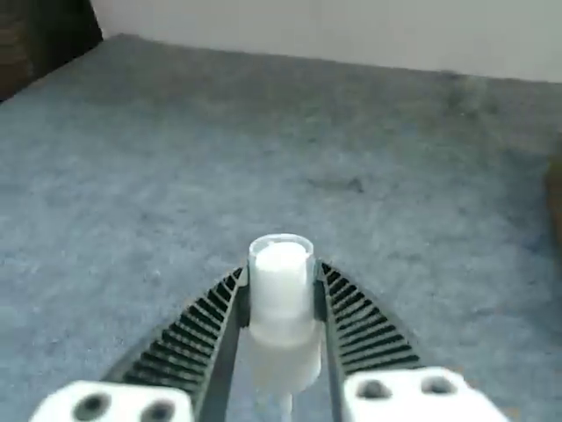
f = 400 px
(1) What's farther from the viewpoint: pixel (538, 92) or pixel (350, 25)? Answer in a sentence.
Solution: I'd go with pixel (350, 25).
(2) which of pixel (328, 286) and pixel (62, 158) does the camera see from farther away
Answer in a sentence.
Solution: It would be pixel (62, 158).
(3) Check whether the distance from the camera to pixel (140, 332) exceeds 0.1m.
Solution: Yes
(4) Check if pixel (40, 187) is closer to camera than pixel (375, 367).
Solution: No
